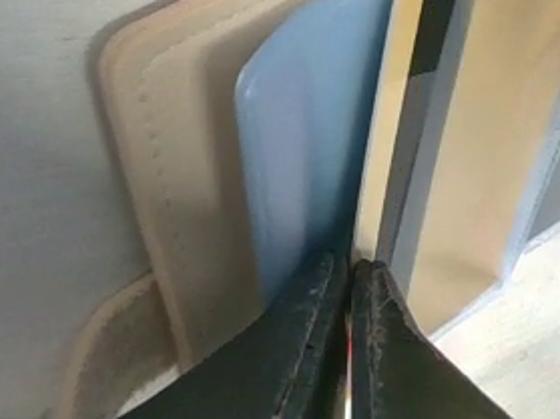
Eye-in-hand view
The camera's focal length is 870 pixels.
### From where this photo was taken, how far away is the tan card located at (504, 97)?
The depth is 161 millimetres.

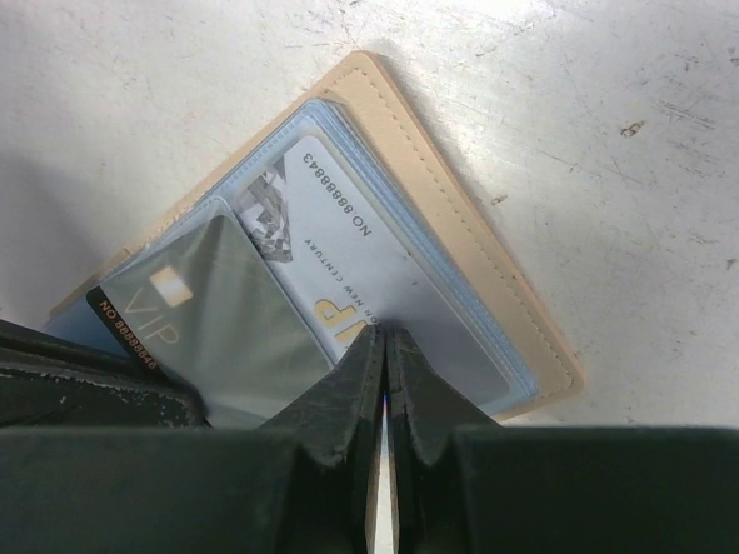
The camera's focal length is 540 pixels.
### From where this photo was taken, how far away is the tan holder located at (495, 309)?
The depth is 139 millimetres.

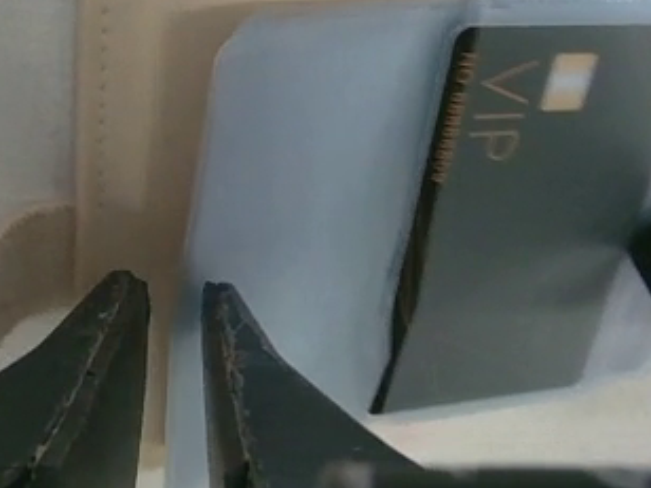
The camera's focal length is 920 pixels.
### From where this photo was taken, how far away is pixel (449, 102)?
The depth is 166 millimetres.

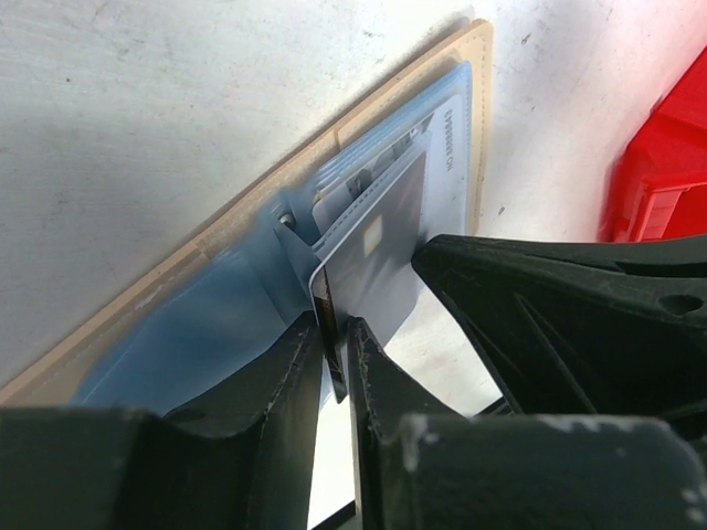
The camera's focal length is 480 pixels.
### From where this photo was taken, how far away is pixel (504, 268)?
The depth is 148 millimetres.

